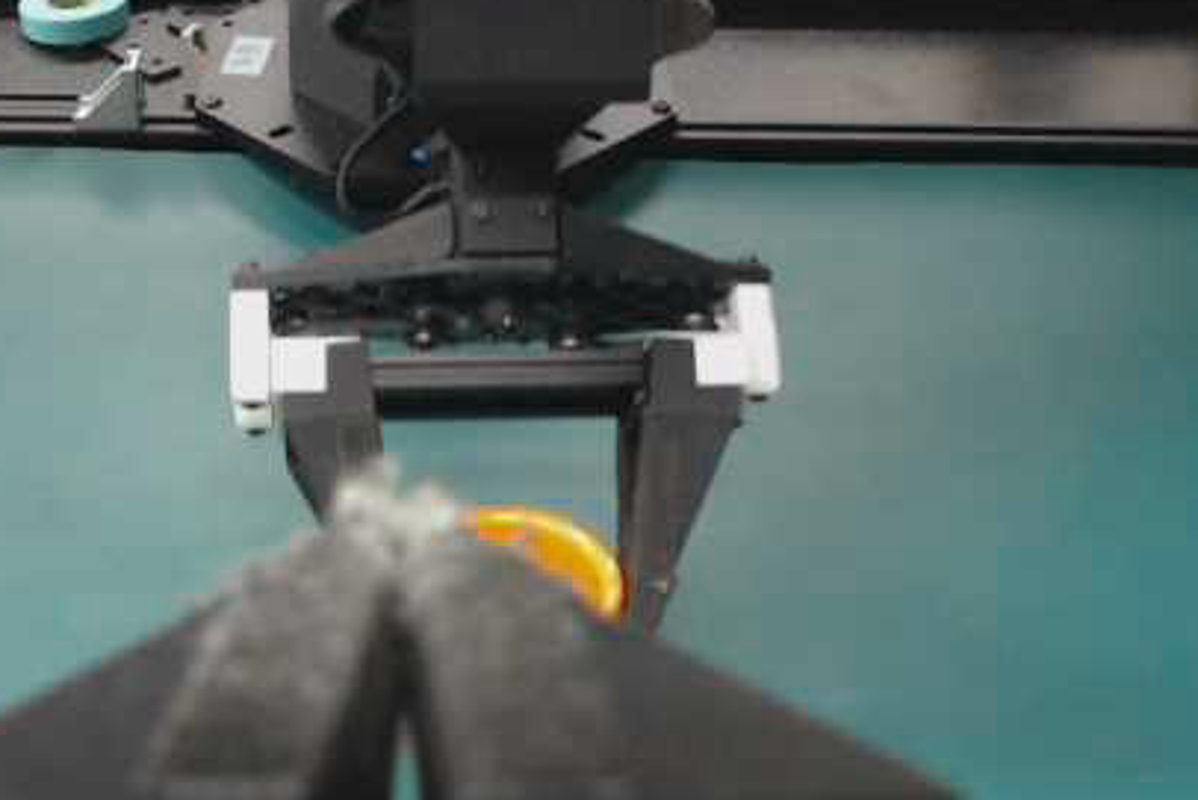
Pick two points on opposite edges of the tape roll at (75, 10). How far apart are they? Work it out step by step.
Real size ≈ 5.5 cm
Opposite edges: (20, 22), (131, 10)
Size in pixels = √((131 − 20)² + (22 − 10)²) = 112 px
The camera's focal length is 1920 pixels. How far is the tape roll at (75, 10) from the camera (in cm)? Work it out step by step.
Distance = focal length × real size / size in pixels = 1920 × 5.5 / 112 = 94.3 cm
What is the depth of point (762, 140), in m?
0.855
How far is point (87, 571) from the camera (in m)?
0.603
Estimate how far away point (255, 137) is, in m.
0.824
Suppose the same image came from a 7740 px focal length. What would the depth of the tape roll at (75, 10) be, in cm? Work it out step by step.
Distance = focal length × real size / size in pixels = 7740 × 5.5 / 112 = 380.1 cm
